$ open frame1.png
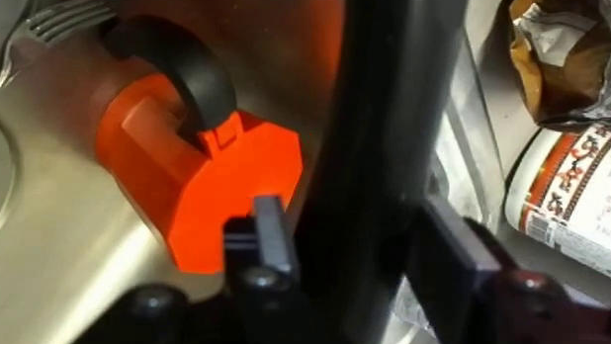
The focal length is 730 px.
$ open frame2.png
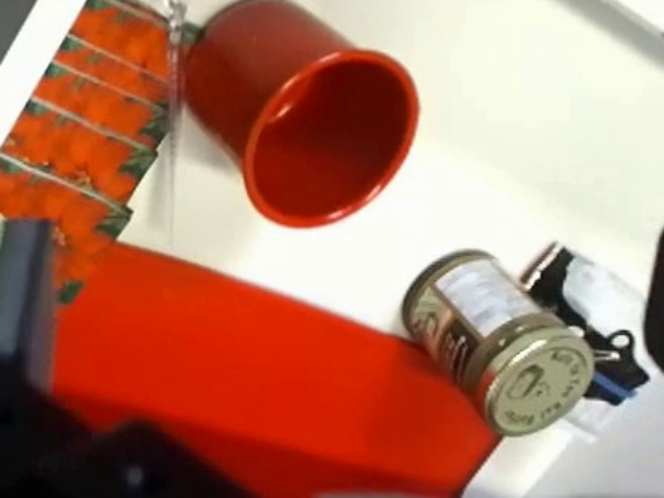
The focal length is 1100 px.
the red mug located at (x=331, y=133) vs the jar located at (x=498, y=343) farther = the jar
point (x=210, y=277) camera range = 62 cm
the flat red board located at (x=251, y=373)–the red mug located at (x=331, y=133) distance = 17 cm
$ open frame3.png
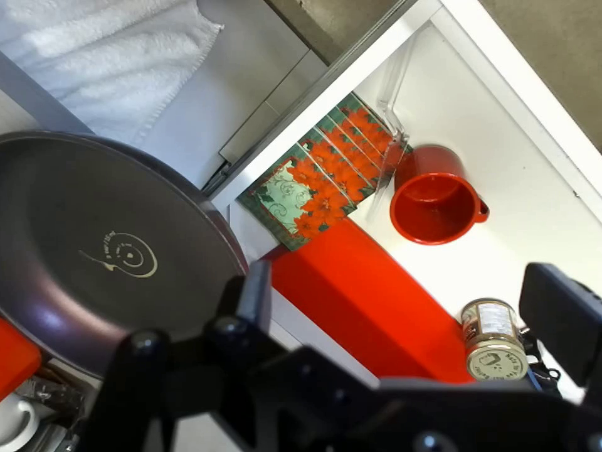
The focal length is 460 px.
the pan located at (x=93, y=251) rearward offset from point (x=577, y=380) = 37 cm
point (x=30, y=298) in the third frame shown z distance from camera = 51 cm
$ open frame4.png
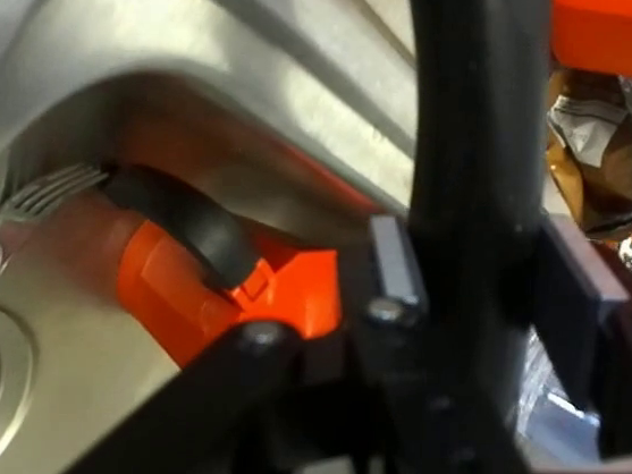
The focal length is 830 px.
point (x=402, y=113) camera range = 27 cm
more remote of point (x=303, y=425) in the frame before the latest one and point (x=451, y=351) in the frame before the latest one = point (x=451, y=351) in the frame before the latest one
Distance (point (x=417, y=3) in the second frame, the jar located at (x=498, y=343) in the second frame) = 21 cm
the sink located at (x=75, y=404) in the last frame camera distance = 49 cm
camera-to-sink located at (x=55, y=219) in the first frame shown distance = 46 cm
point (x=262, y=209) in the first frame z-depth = 16 cm
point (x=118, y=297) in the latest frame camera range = 47 cm
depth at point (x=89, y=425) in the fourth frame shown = 50 cm
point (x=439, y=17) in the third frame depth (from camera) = 35 cm
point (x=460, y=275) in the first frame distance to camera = 14 cm
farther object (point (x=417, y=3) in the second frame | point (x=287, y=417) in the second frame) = point (x=287, y=417) in the second frame
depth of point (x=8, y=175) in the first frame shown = 41 cm
